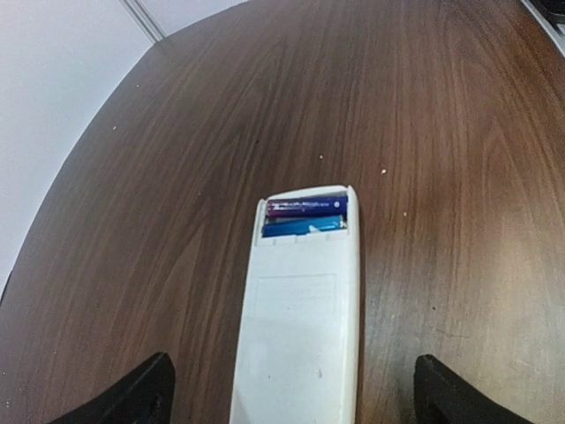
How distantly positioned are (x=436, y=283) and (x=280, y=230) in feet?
0.262

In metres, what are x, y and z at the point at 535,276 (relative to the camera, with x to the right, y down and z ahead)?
(0.112, 0.025, 0.102)

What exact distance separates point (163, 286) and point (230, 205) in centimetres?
7.1

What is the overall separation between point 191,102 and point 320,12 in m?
0.195

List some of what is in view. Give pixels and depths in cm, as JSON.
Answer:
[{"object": "remote control", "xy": [300, 327], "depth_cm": 11.9}, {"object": "batteries", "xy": [305, 218], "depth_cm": 14.8}, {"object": "table", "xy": [441, 132], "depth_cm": 15.8}]

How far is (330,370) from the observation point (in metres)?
0.106

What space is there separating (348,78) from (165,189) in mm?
176

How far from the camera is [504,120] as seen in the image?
0.144m

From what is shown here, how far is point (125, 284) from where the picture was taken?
20.0 cm

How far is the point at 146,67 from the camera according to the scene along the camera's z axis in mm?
486

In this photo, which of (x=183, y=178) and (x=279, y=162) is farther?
(x=183, y=178)

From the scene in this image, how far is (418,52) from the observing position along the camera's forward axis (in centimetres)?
20.2

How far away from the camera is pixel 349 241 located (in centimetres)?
13.2

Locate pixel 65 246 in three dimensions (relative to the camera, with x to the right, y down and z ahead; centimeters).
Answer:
(-25.7, 3.0, 27.4)

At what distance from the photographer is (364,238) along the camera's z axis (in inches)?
5.75

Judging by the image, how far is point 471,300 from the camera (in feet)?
0.363

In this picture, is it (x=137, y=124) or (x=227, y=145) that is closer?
(x=227, y=145)

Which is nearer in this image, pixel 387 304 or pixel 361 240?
pixel 387 304
